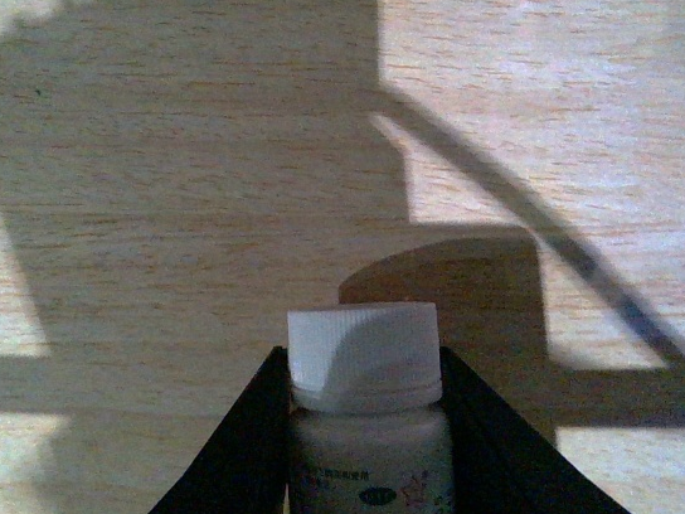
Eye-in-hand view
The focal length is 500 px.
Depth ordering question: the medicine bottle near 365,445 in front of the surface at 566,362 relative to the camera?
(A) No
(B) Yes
(B)
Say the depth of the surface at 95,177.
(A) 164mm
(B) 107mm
(B)
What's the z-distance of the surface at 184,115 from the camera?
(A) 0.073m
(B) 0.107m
(B)
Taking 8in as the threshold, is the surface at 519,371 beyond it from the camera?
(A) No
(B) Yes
(A)
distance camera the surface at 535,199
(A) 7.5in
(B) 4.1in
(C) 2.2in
(B)
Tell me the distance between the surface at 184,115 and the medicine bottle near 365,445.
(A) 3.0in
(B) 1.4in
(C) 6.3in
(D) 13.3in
(A)
